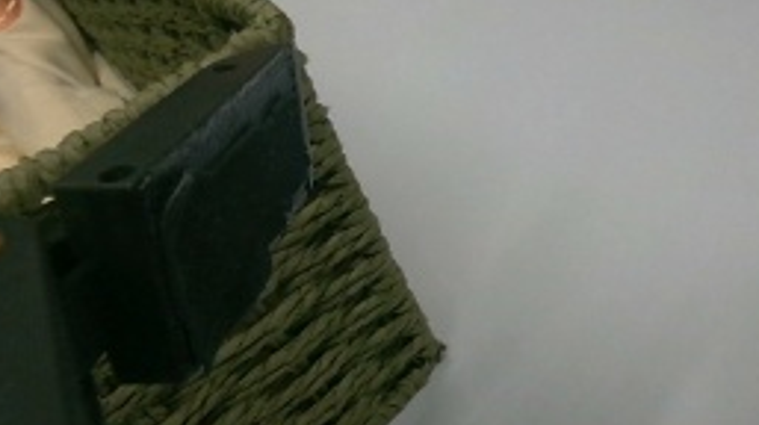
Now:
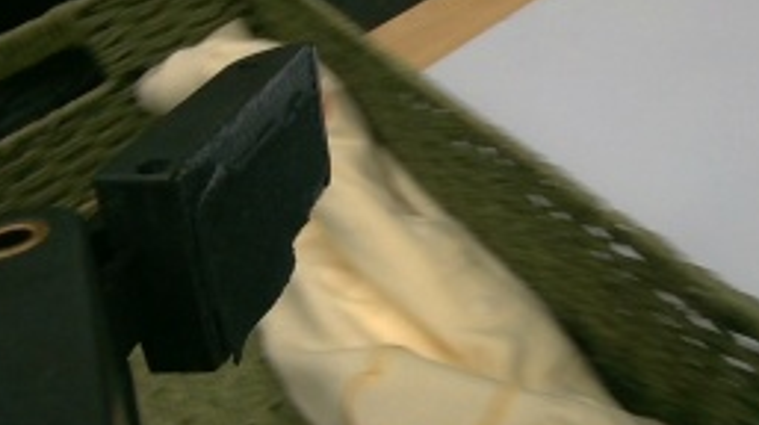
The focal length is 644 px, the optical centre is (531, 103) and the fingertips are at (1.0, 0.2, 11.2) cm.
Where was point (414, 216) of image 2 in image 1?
[88, 87]
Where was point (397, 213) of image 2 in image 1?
[65, 85]
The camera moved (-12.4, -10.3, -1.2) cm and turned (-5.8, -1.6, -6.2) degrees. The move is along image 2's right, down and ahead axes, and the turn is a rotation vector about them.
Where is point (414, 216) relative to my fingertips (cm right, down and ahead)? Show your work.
Same point in image 1: (88, 87)
Lens distortion: small
With the camera's turn undone = (88, 87) rotated by (5.8, 1.6, 6.2) degrees = (117, -24)
Shift in x = 117 − 414 = -297 px
Pixels from centre = 117 − 531 = -414 px
Depth = (focal length × move right − pixels from centre × move ahead) / shift = (644 × (-12.4) − (-414) × (-1.2)) / (-297) = (-7985.6 − 496.8) / (-297) = -8482.4 / (-297) = 28.6 cm
Right of the camera = (x − centre x) × depth / focal length = (414 − 531) × 28.6 / 644 = -5.2 cm
Down from the camera = (y − centre y) × depth / focal length = (216 − 103) × 28.6 / 644 = 5.0 cm
From the fingertips = (right, down, depth) − fingertips = (-5.2, 5.0, 28.6) − (1.0, 0.2, 11.2) = (-6.2, 4.8, 17.4) cm
Between the fingers? no
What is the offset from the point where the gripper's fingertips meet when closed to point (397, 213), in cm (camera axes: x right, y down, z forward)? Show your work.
Same point in image 1: (65, 85)
Lens distortion: small
With the camera's turn undone = (65, 85) rotated by (5.8, 1.6, 6.2) degrees = (95, -29)
Shift in x = 95 − 397 = -302 px
Pixels from centre = 95 − 531 = -436 px
Depth = (focal length × move right − pixels from centre × move ahead) / shift = (644 × (-12.4) − (-436) × (-1.2)) / (-302) = (-7985.6 − 523.2) / (-302) = -8508.8 / (-302) = 28.2 cm
Right of the camera = (x − centre x) × depth / focal length = (397 − 531) × 28.2 / 644 = -5.9 cm
Down from the camera = (y − centre y) × depth / focal length = (213 − 103) × 28.2 / 644 = 4.8 cm
From the fingertips = (right, down, depth) − fingertips = (-5.9, 4.8, 28.2) − (1.0, 0.2, 11.2) = (-6.9, 4.6, 17.0) cm
Between the fingers? no
